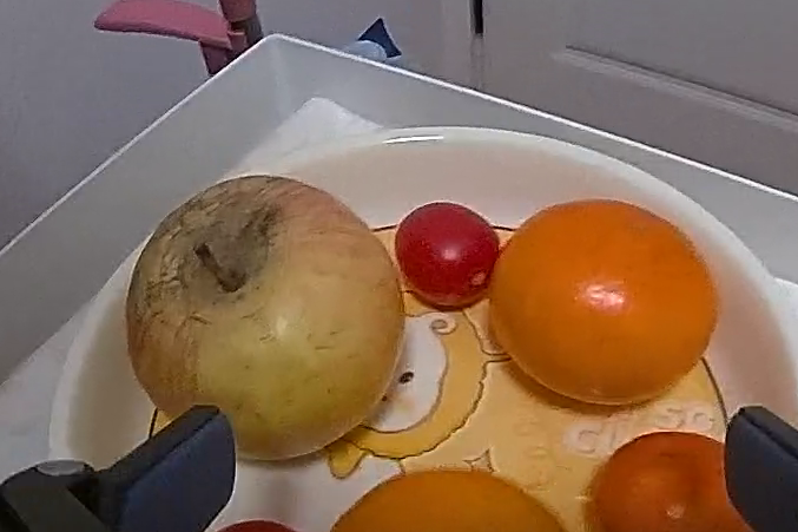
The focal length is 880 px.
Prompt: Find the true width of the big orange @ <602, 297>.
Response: Around 0.058 m

